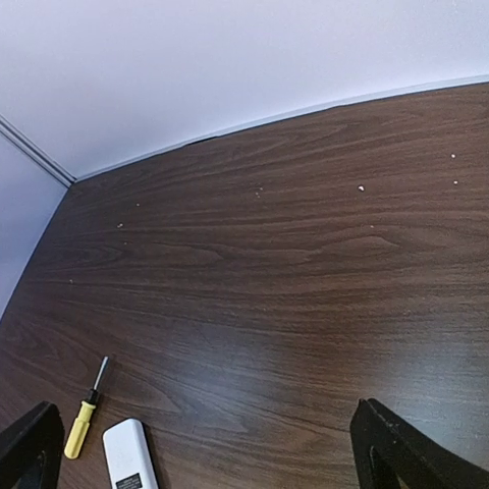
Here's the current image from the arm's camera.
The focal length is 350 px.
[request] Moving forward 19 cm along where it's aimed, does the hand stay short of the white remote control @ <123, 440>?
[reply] No.
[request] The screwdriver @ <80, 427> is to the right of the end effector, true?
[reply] No.
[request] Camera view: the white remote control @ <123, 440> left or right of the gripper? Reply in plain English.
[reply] For alignment with the white remote control @ <123, 440>, the direction of travel is left.
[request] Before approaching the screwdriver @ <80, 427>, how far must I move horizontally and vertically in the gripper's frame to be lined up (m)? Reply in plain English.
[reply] To line the gripper up with the screwdriver @ <80, 427> in its own frame, it should move 0.156 m to the left and 0.277 m down.
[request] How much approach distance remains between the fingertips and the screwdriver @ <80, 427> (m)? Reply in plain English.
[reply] Along the gripper's pointing direction, the screwdriver @ <80, 427> lies ahead of the fingertips by 0.187 m.
